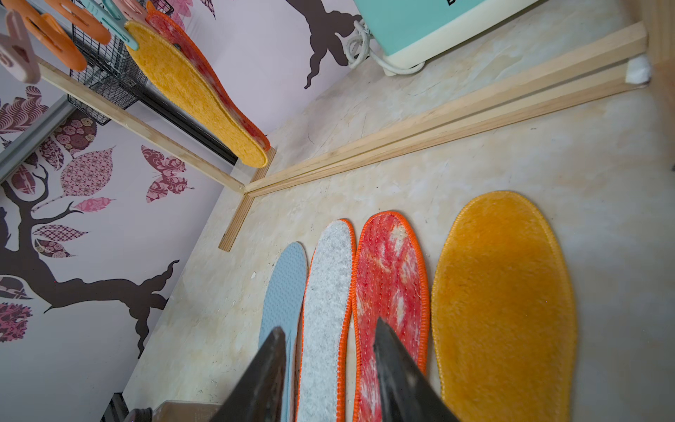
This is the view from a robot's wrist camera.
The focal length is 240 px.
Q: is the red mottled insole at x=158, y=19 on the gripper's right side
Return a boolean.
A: false
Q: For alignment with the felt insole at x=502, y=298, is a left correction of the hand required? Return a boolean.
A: false
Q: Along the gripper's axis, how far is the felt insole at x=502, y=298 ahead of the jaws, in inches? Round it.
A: 2 inches
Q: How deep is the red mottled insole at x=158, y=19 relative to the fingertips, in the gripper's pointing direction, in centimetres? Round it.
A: 29 centimetres
